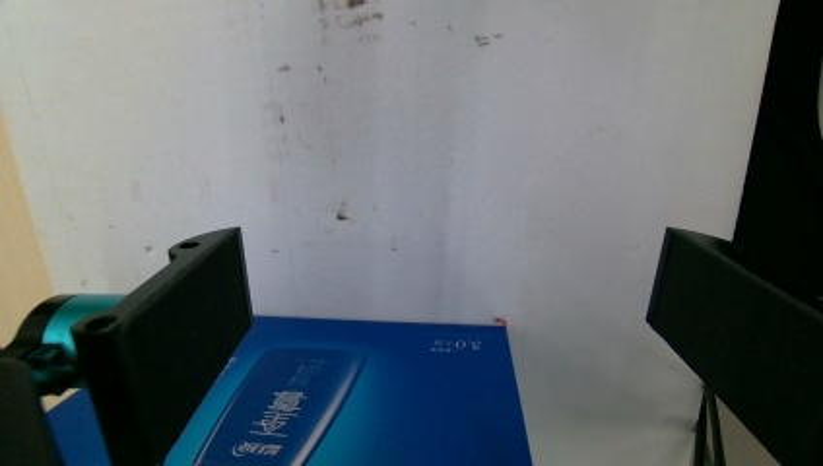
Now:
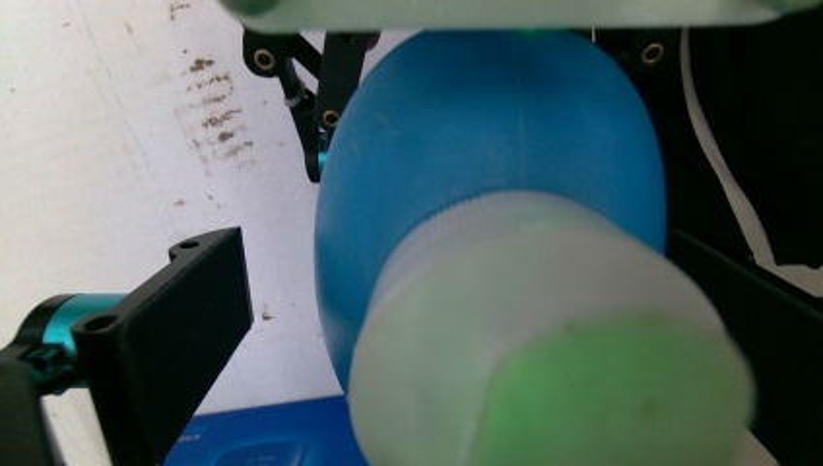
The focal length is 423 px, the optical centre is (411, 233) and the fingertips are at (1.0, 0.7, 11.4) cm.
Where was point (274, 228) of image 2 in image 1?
[379, 116]
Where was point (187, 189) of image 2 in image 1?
[296, 54]
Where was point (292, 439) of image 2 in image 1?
[348, 350]
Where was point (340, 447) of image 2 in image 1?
[408, 367]
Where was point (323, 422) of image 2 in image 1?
[389, 342]
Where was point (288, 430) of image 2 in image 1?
[344, 341]
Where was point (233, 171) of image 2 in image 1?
[352, 44]
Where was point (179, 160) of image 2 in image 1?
[298, 19]
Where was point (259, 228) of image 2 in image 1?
[362, 113]
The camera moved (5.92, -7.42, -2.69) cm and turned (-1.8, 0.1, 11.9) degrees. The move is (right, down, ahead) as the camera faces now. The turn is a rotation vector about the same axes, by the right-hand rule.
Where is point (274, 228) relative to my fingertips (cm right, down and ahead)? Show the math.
In image 1: (379, 116)
Lens distortion: small
Corrected for the turn = (379, 116) rotated by (1.8, -0.1, -11.9) degrees = (353, 111)
Shift in y = 111 - 228 = -117 px
Pixels from centre = 111 - 233 = -122 px
Depth = (focal length × move down - pixels from centre × move ahead) / shift = (423 × (-7.42) - (-122) × (-2.69)) / (-117) = (-3138.66 - 328.18) / (-117) = -3466.84 / (-117) = 29.6 cm
Right of the camera = (x - centre x) × depth / focal length = (274 - 411) × 29.6 / 423 = -9.6 cm
Down from the camera = (y - centre y) × depth / focal length = (228 - 233) × 29.6 / 423 = -0.3 cm
Offset = (right, down, depth) - fingertips = (-9.6, -0.3, 29.6) - (1.0, 0.7, 11.4) = (-10.6, -1.0, 18.2) cm
Between the fingers? no
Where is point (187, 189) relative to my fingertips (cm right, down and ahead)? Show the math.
In image 1: (296, 54)
Lens distortion: small
Corrected for the turn = (296, 54) rotated by (1.8, -0.1, -11.9) degrees = (257, 66)
Shift in y = 66 - 189 = -123 px
Pixels from centre = 66 - 233 = -167 px
Depth = (focal length × move down - pixels from centre × move ahead) / shift = (423 × (-7.42) - (-167) × (-2.69)) / (-123) = (-3138.66 - 449.23) / (-123) = -3587.89 / (-123) = 29.2 cm
Right of the camera ≈ -15.6 cm
Down from the camera ≈ -3.1 cm
Offset = (right, down, depth) - fingertips = (-15.6, -3.1, 29.2) - (1.0, 0.7, 11.4) = (-16.6, -3.8, 17.8) cm
Between the fingers? no
